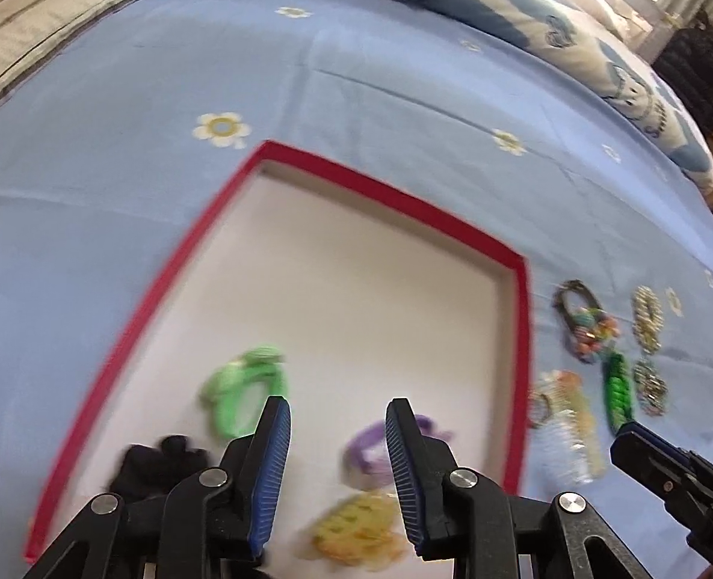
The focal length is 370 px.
<question>Is point (459, 234) at a shallower depth than point (292, 527)?
A) Yes
B) No</question>
<answer>B) No</answer>
<question>How far back from the lens is point (64, 85)?
A) 0.137 meters
B) 0.245 meters</question>
<answer>B) 0.245 meters</answer>
<question>Distance from point (64, 85) to point (285, 237)?
A) 0.569 meters
B) 0.306 meters</question>
<answer>B) 0.306 meters</answer>
<question>Is distance camera to point (149, 160) smaller than 0.5 meters?
A) No
B) Yes</question>
<answer>B) Yes</answer>
